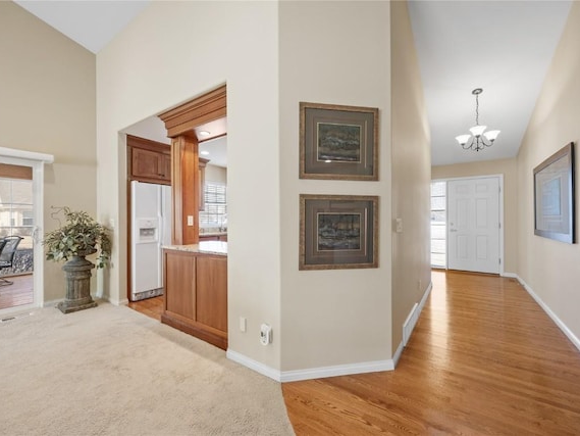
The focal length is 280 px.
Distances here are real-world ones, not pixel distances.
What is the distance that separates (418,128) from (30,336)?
16.1 ft

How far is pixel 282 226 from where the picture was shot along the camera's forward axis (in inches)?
81.4

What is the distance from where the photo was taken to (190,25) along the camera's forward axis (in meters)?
2.92

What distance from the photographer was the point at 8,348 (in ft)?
8.57

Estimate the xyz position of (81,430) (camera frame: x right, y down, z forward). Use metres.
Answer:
(-1.19, 1.21, 1.59)

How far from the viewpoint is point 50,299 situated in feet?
13.0

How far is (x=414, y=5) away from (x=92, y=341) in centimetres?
468

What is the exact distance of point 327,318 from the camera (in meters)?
2.13

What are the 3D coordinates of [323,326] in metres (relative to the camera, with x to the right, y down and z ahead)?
(0.26, 0.82, 2.12)

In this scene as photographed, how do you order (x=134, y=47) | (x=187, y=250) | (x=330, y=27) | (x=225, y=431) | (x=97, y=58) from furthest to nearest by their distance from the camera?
(x=97, y=58) → (x=134, y=47) → (x=187, y=250) → (x=330, y=27) → (x=225, y=431)

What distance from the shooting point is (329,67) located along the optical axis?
83.3 inches

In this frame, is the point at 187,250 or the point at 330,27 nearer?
the point at 330,27

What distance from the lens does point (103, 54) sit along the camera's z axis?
4242mm

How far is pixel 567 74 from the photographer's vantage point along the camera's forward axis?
2908 millimetres

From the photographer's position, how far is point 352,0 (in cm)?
212

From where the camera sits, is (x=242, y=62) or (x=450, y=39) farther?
(x=450, y=39)

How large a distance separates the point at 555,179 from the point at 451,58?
6.06 feet

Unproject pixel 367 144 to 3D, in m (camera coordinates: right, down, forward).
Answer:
(0.60, -0.57, 2.16)

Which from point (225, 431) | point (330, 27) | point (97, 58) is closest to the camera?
point (225, 431)

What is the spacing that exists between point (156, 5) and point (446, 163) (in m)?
6.08

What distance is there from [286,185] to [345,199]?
1.50 ft

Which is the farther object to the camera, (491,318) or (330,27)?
(491,318)

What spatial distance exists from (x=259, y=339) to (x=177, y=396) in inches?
25.8
